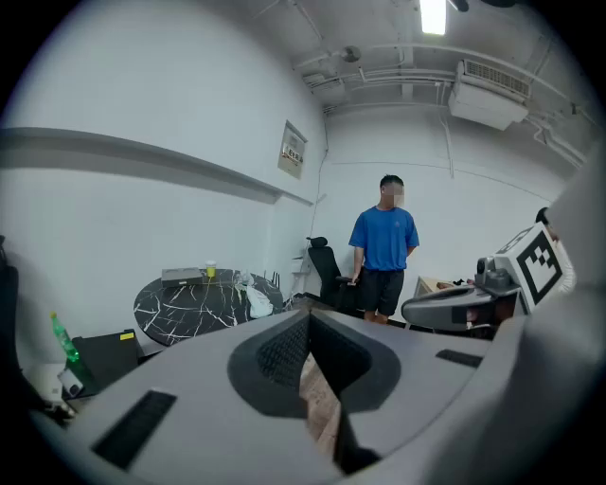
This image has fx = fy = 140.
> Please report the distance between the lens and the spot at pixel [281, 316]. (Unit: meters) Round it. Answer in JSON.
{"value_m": 0.10}
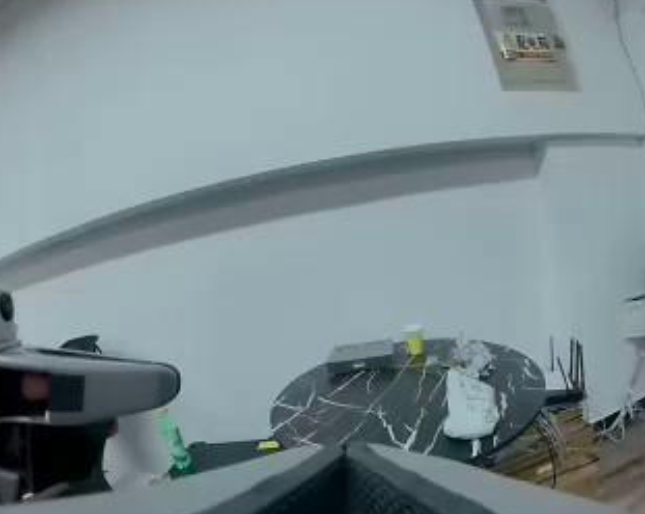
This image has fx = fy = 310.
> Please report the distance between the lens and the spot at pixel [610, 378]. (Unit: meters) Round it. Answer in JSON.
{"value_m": 1.13}
